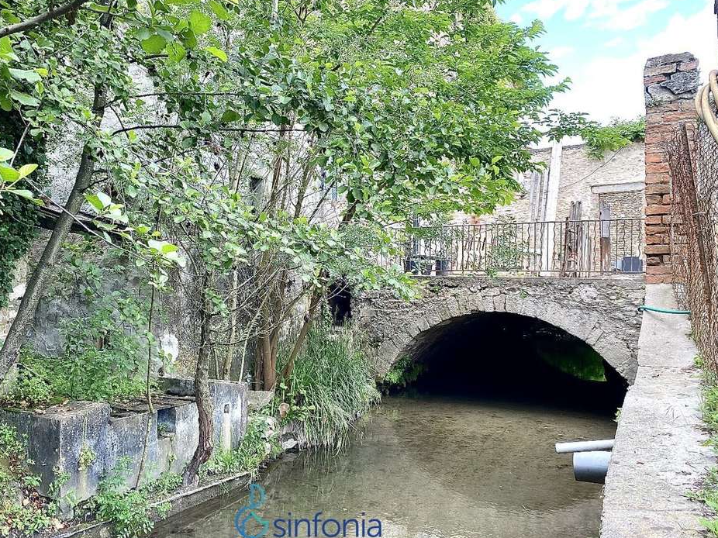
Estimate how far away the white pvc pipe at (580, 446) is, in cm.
224.0
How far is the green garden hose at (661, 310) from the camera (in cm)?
337.9
